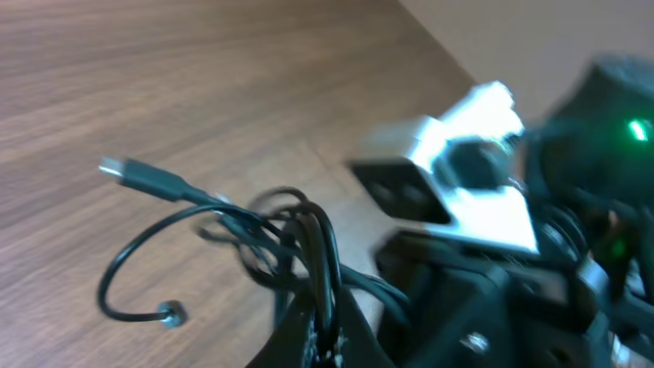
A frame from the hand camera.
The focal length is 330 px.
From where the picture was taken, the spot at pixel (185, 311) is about 27 cm away.
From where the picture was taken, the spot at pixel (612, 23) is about 53 cm away.
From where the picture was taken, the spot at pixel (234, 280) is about 30 cm away.
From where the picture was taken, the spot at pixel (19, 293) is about 23 cm away.
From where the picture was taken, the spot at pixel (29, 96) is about 30 cm away.
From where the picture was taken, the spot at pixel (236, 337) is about 28 cm away.
